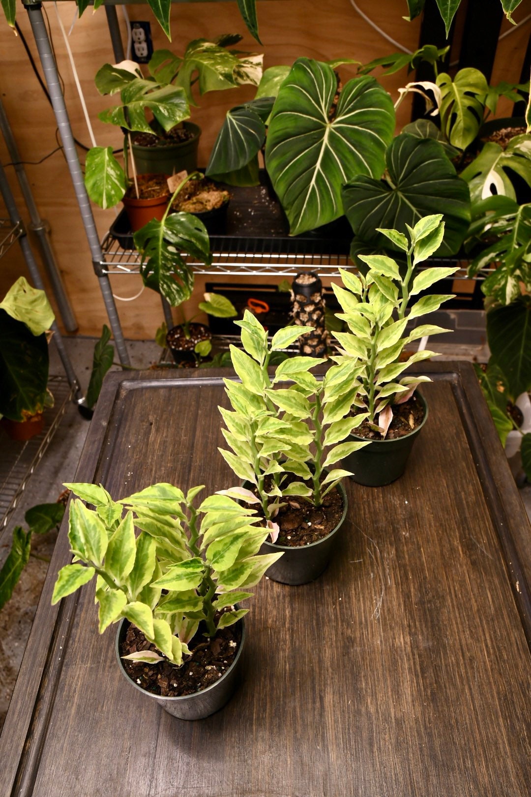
Prompt: What would you say the width of the short variegated plant seen at 163,561 is? Reply in plain English.
Response: I'd put it at 17.6 centimeters.

Prompt: What would you say the width of the potted variegated plant seen at 286,447 is? Reply in plain English.
Response: I'd put it at 15.0 centimeters.

Prompt: What would you say the width of the black plastic nursery pot seen at 196,700 is? Reply in plain English.
Response: I'd put it at 11.0 centimeters.

Prompt: What's the span of the potted variegated plant seen at 286,447 along its longest direction? Reply in plain English.
Response: It measures roughly 28.6 centimeters.

Prompt: How far off is the short variegated plant seen at 163,561 from whoever took this picture? Reply in plain English.
Response: It's about 84.0 centimeters away.

